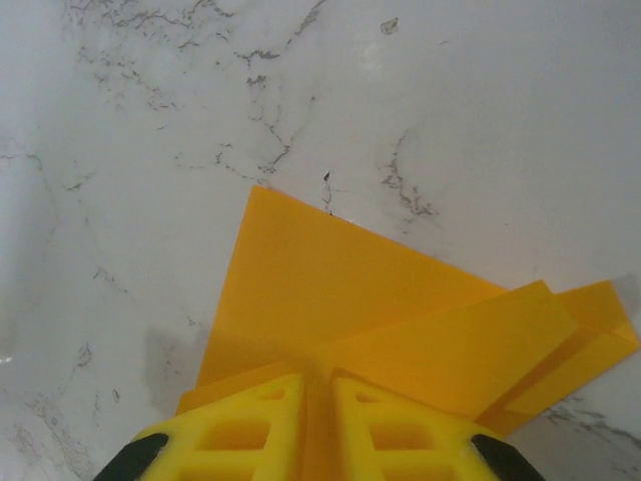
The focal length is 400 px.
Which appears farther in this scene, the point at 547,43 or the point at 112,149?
the point at 112,149

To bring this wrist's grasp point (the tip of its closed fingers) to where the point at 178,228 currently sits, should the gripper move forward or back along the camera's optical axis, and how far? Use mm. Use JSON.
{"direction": "forward", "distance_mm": 34}

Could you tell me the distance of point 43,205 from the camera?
0.596 ft

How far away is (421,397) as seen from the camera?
0.259 ft

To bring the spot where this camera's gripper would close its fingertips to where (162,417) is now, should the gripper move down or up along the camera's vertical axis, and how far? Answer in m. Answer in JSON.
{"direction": "down", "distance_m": 0.023}

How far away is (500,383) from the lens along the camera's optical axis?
70mm

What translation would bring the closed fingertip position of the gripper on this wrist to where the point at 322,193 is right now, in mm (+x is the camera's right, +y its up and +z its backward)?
(0, 48, -3)

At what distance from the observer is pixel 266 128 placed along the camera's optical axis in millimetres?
106

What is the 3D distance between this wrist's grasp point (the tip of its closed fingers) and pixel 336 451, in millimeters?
14

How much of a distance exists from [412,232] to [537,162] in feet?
0.088

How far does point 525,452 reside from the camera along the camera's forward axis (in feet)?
0.237

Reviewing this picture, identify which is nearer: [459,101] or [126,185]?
[459,101]

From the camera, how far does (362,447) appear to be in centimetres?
6.1

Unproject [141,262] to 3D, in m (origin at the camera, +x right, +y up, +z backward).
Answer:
(-0.063, -0.006, -0.139)

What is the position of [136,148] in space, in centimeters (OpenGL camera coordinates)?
(-6.5, 3.4, -14.0)

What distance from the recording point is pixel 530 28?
71mm

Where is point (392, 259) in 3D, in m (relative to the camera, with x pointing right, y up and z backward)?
(0.016, -0.003, -0.086)

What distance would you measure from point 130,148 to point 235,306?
0.075 metres

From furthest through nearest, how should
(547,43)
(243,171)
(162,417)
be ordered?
(162,417)
(243,171)
(547,43)

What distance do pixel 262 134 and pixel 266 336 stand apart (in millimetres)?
54

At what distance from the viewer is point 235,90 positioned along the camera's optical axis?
112 millimetres

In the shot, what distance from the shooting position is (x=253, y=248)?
10.8 cm

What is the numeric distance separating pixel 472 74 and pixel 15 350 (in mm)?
242

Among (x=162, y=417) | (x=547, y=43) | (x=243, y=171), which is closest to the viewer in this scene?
(x=547, y=43)

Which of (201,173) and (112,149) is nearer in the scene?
(201,173)

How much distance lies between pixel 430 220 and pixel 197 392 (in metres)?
0.089

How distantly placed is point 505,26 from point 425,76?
17mm
